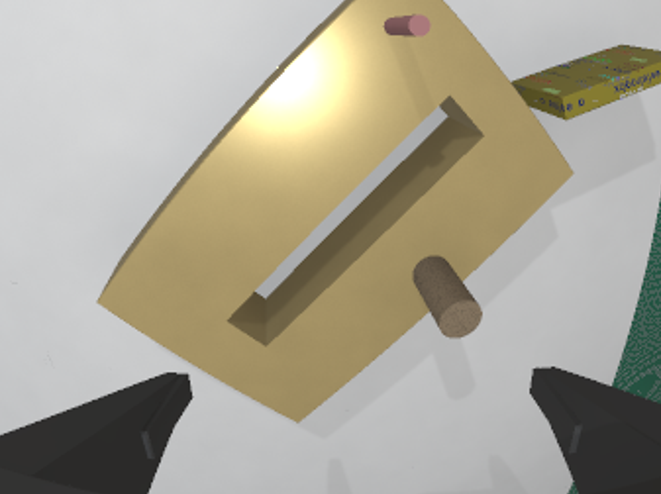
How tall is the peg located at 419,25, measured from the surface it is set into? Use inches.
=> 1.2
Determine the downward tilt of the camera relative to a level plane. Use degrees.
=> 62
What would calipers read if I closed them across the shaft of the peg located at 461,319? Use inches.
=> 0.7
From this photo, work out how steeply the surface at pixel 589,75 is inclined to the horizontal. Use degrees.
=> 89
